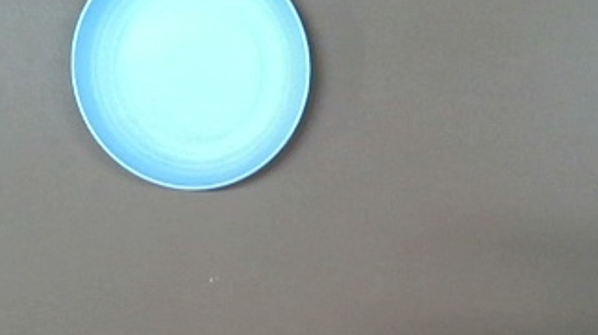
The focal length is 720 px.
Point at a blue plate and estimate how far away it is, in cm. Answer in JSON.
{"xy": [191, 47], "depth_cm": 60.7}
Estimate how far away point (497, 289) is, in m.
0.644
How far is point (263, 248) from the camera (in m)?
0.642
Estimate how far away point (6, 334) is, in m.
0.663
